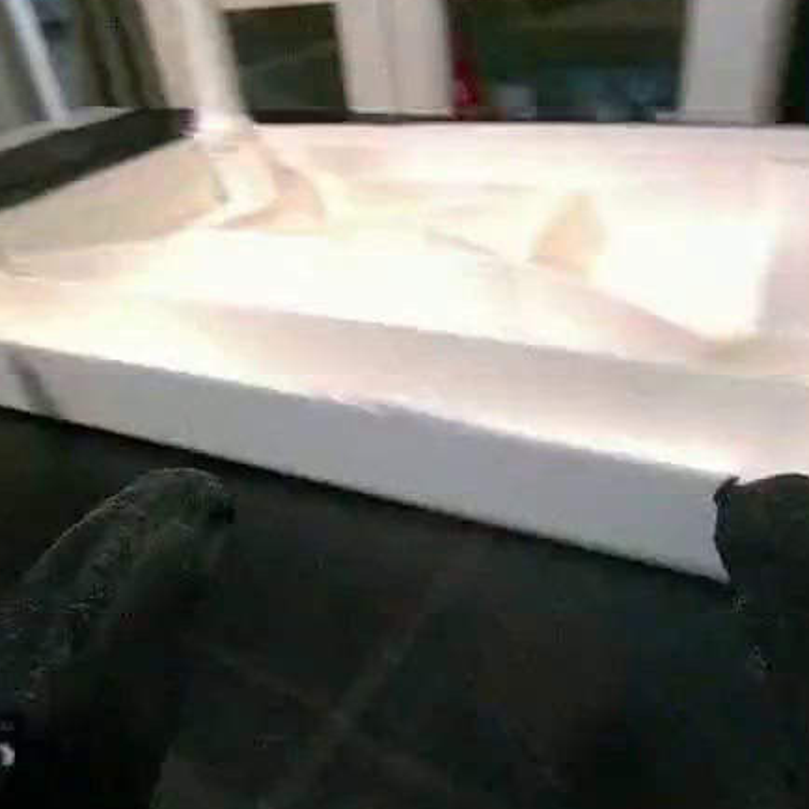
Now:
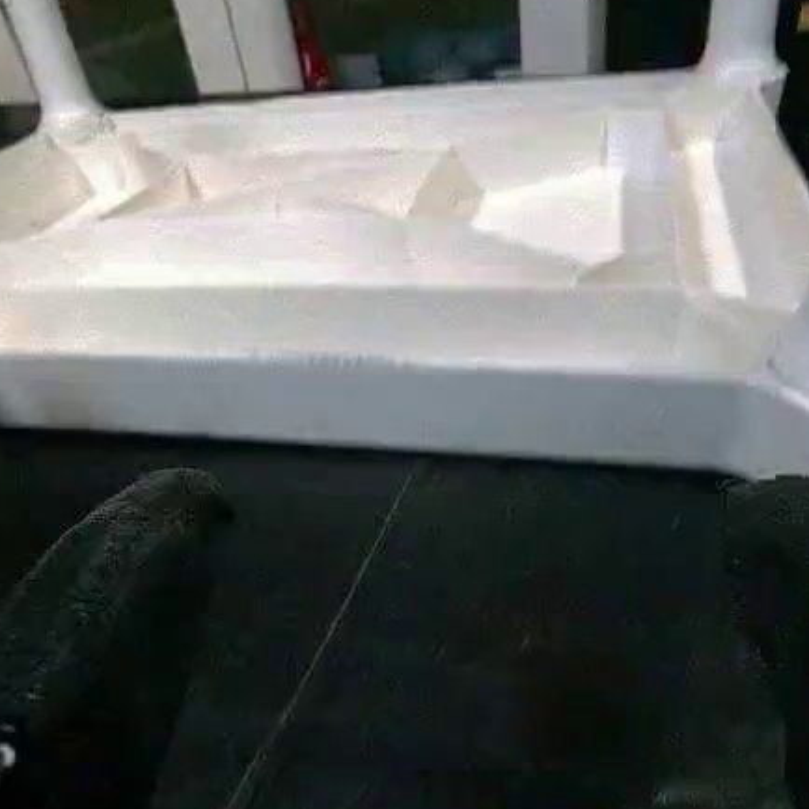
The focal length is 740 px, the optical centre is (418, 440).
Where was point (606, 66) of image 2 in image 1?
[776, 117]
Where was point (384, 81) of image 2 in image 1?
[538, 114]
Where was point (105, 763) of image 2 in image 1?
on the gripper
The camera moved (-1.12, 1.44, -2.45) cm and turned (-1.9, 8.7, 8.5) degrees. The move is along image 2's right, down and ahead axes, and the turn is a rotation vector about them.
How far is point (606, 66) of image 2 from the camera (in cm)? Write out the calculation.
Same point in image 1: (776, 117)
Lens distortion: small
With the camera's turn undone = (776, 117) rotated by (1.9, -8.7, -8.5) degrees = (601, 66)
Disparity in x = 601 - 606 = -5 px, too small to triangulate
Depth by eye ≈ 75.8 cm
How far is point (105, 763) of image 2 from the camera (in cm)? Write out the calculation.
Same point in image 1: it moves with the camera, so can't triangulate
Depth by eye ≈ 6.7 cm
